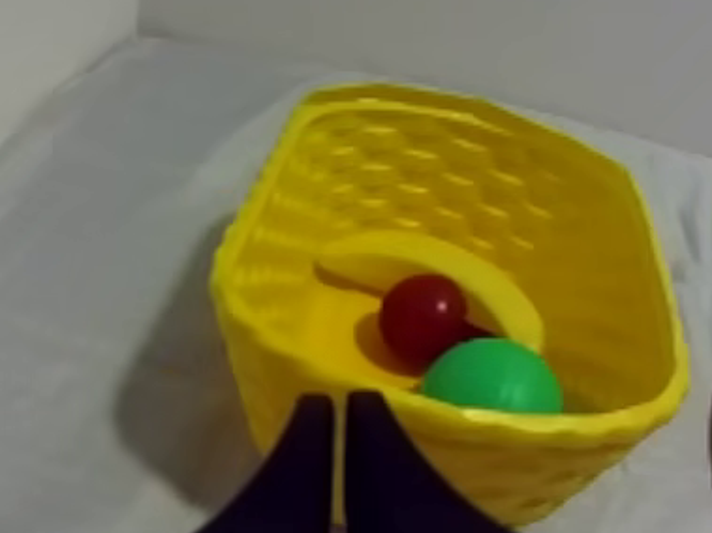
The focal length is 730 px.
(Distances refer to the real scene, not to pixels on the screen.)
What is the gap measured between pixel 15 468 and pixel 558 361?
0.284 m

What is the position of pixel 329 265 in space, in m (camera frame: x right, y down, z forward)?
(-0.015, -0.001, 0.427)

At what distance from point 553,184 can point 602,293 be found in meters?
0.075

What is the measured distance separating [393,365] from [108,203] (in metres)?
0.238

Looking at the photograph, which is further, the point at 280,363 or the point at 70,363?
the point at 70,363

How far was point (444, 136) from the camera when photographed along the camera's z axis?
1.377 ft

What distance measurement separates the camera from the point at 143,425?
0.343m

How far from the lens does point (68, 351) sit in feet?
1.235

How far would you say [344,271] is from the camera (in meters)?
0.426

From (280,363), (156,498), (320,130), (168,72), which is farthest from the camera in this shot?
(168,72)

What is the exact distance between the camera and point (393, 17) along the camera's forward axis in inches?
26.76

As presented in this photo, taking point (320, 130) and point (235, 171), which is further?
point (235, 171)

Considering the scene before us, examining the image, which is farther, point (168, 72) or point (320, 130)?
point (168, 72)

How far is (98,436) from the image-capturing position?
334 millimetres

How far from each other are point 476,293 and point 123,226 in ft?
0.773

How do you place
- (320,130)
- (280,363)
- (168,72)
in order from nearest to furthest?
1. (280,363)
2. (320,130)
3. (168,72)

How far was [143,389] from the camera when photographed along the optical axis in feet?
1.187

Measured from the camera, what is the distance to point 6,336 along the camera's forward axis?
37.9 centimetres

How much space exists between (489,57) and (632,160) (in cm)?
17.1

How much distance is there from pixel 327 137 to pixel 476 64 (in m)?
0.334

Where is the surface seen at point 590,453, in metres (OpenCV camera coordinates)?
(0.083, 0.066, 0.242)

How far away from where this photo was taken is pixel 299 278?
0.409 meters

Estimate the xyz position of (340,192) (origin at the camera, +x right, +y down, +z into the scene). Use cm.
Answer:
(-0.9, -4.4, 42.8)
